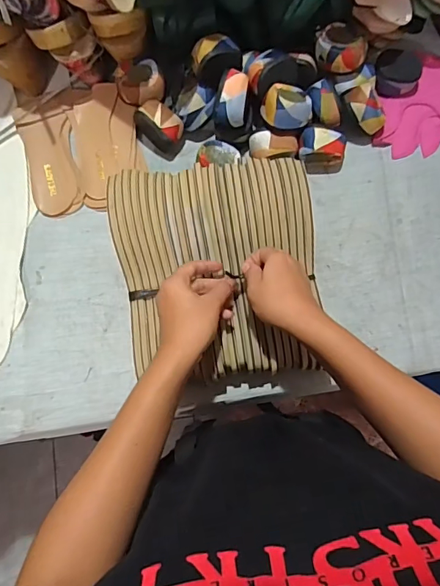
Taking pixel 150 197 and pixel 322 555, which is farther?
pixel 150 197

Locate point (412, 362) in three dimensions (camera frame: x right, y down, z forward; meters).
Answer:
(0.239, 0.086, 0.531)

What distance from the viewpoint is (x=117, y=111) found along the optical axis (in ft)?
1.999

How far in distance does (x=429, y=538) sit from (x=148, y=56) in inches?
23.10

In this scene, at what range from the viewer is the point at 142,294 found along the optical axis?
504mm

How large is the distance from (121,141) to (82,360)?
29.6 centimetres

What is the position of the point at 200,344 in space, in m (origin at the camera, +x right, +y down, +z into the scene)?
(-0.018, 0.047, 0.398)

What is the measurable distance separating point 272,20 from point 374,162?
22.2cm

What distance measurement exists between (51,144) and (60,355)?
0.932 ft

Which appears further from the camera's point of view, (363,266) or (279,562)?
(363,266)

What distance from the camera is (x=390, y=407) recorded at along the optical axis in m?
0.353

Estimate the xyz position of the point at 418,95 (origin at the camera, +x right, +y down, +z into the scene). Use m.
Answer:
(0.276, -0.275, 0.610)

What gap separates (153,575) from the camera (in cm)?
18.1

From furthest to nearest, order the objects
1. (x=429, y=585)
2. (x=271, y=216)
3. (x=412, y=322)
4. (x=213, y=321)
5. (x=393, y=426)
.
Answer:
(x=412, y=322), (x=271, y=216), (x=213, y=321), (x=393, y=426), (x=429, y=585)

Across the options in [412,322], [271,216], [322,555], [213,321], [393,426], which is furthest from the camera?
[412,322]

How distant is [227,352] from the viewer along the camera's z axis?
1.571ft

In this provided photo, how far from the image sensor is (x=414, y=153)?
598 mm

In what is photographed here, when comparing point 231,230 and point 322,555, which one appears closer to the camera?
point 322,555

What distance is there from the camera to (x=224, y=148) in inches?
22.77

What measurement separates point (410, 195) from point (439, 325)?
0.588 ft

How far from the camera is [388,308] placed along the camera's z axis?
1.813 feet

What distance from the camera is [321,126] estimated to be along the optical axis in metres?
0.586

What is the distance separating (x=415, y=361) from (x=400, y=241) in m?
0.158
